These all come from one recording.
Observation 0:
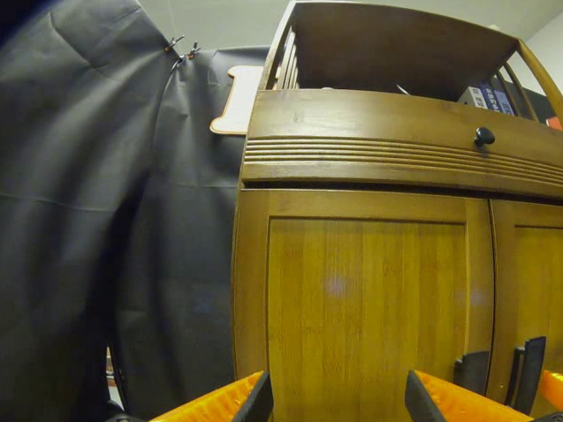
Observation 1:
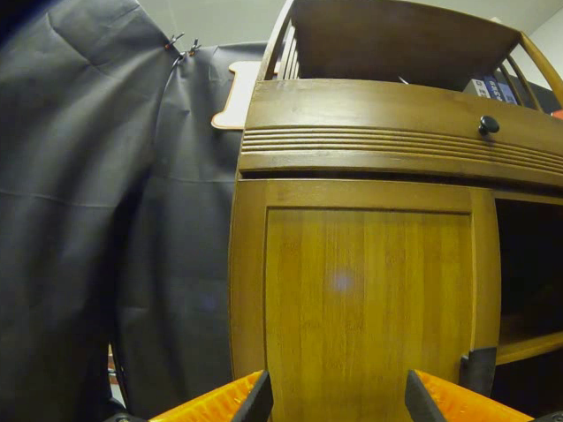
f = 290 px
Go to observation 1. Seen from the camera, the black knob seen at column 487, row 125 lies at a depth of 259 millimetres.
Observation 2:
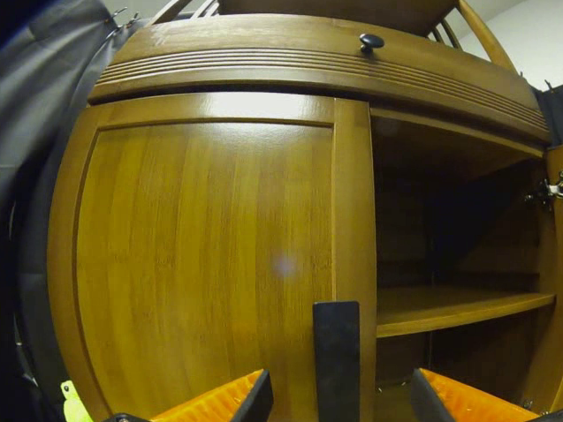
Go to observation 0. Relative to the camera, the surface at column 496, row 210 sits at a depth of 256 millimetres.
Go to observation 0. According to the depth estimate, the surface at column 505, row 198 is 266 millimetres from the camera.
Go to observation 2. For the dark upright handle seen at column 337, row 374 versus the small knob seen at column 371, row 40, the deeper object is the small knob.
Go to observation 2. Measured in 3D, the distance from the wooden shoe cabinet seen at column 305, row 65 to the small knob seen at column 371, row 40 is 83 millimetres.
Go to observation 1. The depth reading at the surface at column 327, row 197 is 267 millimetres.
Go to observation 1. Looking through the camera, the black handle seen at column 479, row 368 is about 182 millimetres away.
